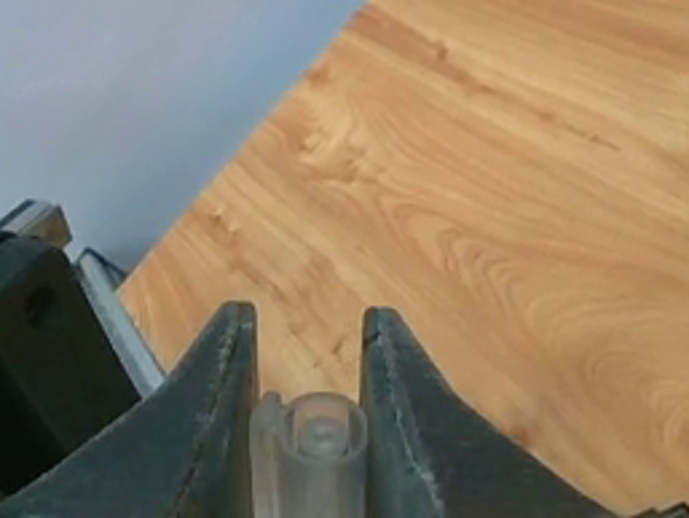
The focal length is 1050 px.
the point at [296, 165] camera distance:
668mm
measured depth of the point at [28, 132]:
716mm
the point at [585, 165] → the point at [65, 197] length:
399mm
